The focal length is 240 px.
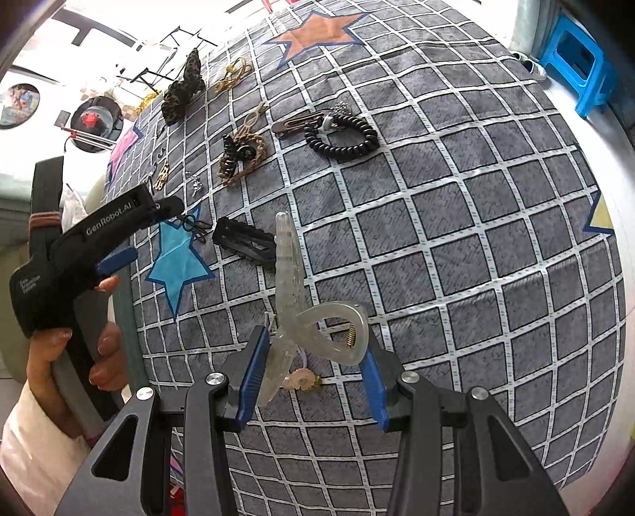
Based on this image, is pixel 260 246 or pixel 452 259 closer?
pixel 452 259

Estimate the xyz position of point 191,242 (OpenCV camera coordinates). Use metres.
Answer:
(-0.130, -0.031, 0.242)

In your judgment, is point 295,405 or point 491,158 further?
point 295,405

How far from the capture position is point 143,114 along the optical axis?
0.363 m

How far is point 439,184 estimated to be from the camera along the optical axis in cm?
15.0

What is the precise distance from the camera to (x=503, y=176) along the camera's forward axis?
0.424 ft

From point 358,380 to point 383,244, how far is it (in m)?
0.100

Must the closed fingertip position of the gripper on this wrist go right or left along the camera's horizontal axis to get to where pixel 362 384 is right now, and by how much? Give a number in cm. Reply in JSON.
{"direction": "right", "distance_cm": 3.7}

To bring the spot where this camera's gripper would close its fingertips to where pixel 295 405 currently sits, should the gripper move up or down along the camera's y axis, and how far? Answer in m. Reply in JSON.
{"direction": "down", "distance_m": 0.076}

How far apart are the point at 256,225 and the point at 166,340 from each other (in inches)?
7.36

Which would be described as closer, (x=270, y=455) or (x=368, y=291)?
(x=368, y=291)

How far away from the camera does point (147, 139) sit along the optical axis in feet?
1.082

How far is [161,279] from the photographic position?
0.264 metres

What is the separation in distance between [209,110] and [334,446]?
1.330ft

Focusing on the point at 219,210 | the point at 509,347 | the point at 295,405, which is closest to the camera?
the point at 509,347

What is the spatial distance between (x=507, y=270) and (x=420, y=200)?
8.1cm

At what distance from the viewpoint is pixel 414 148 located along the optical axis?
15.6cm

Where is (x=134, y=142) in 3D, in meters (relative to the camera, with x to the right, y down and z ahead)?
(-0.373, -0.271, 0.362)

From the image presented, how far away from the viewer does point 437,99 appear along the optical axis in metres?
0.147

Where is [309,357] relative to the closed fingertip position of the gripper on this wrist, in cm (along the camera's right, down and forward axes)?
(-0.2, 3.0, 5.3)

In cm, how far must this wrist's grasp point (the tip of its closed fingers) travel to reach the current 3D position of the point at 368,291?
5.9

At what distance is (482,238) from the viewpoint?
137mm

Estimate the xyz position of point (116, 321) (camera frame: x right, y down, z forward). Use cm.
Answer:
(-27.7, 7.2, 26.2)

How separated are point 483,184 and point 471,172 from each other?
1.3 cm

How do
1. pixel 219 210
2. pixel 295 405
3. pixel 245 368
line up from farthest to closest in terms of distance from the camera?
1. pixel 219 210
2. pixel 295 405
3. pixel 245 368

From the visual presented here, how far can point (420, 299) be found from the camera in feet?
0.503

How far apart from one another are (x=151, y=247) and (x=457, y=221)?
1.124 feet
